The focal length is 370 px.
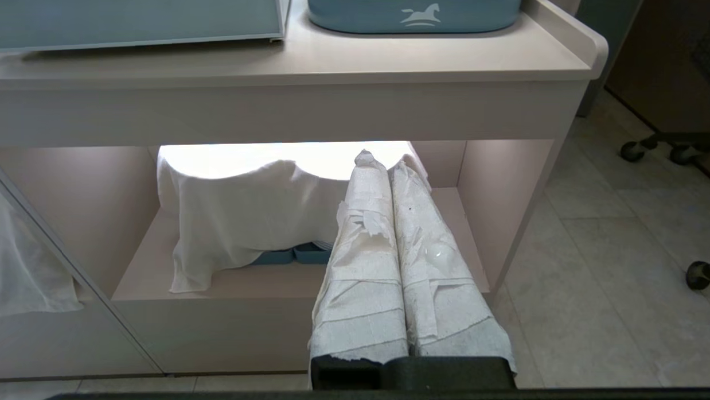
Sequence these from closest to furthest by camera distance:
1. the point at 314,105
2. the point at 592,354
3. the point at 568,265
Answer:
the point at 314,105
the point at 592,354
the point at 568,265

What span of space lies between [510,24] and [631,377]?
1.101 meters

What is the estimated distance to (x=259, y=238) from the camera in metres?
0.799

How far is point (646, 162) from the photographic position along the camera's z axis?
5.792 feet

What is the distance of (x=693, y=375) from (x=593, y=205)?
685mm

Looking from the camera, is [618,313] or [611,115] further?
[611,115]

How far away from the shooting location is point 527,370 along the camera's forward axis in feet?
3.549

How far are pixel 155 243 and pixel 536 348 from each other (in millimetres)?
1125

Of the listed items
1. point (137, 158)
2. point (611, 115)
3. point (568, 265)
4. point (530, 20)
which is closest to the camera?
point (530, 20)

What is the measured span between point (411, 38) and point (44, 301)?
0.910 meters

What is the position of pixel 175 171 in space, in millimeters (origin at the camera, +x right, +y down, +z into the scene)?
(-355, -57, 740)

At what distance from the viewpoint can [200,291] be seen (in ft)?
2.694

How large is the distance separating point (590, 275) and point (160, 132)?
55.81 inches

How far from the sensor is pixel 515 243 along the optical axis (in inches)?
27.47

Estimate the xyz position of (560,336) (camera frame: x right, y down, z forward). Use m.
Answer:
(0.648, 0.430, 1.160)

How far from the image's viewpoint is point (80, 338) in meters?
0.910

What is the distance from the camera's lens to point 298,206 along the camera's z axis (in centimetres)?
74.9

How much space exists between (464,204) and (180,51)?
2.496ft

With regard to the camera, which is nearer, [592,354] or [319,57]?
[319,57]

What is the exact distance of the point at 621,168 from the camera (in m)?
1.733

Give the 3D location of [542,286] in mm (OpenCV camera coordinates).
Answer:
(653, 298, 1285)

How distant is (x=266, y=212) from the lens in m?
0.764

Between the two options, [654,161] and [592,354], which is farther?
[654,161]
